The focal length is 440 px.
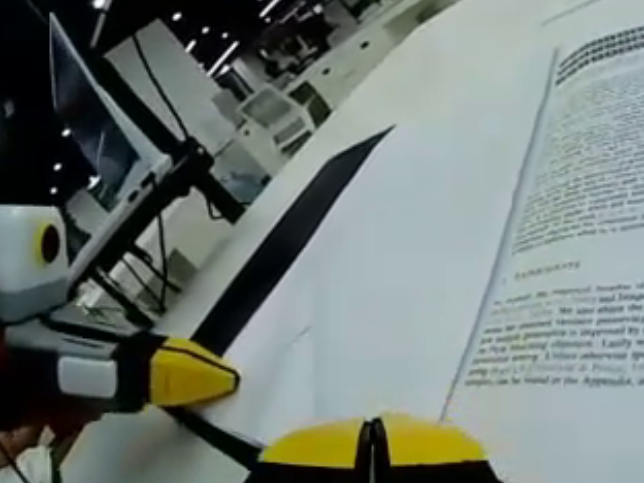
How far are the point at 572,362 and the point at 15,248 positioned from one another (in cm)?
25.3

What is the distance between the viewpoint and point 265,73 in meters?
5.206

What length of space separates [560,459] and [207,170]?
64.9 cm

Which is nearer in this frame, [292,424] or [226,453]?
[292,424]

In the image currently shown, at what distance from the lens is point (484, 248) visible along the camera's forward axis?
0.520 feet

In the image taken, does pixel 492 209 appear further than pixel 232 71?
No

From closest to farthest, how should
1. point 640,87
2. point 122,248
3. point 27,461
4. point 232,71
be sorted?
1. point 640,87
2. point 122,248
3. point 27,461
4. point 232,71

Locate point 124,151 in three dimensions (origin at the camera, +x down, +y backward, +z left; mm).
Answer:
(-111, -504, 250)

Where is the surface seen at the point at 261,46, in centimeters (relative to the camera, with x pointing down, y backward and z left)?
(-245.2, -510.3, 80.8)

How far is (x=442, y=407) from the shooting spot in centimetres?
11.6

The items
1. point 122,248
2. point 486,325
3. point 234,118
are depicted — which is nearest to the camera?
point 486,325

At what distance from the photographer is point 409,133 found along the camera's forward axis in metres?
0.350

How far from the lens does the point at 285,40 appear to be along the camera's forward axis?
5.019 m

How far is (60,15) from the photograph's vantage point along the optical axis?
41.5 cm

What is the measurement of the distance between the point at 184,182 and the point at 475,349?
0.568m

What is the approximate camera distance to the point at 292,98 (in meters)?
3.192

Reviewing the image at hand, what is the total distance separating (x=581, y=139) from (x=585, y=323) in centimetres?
9.8

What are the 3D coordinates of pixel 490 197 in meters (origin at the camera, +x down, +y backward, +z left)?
(-0.020, -0.183, -0.074)

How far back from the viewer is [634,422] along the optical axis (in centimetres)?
6.9

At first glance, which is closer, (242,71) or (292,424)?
(292,424)

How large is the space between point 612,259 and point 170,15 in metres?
5.838

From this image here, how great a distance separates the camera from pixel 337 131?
59.9cm

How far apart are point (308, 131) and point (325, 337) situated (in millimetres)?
3139
